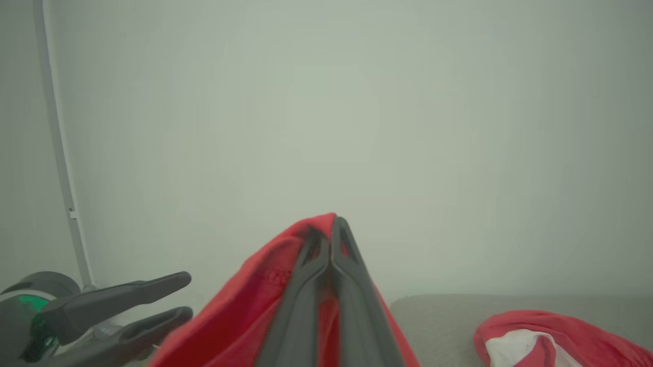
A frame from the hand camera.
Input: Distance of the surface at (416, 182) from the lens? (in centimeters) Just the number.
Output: 67
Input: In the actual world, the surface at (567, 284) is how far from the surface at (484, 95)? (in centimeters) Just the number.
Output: 58
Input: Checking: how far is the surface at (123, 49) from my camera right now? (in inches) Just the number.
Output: 27
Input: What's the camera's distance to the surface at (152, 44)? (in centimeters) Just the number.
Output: 67
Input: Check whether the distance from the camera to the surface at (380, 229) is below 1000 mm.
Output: Yep
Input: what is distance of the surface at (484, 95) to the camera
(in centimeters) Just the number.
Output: 60
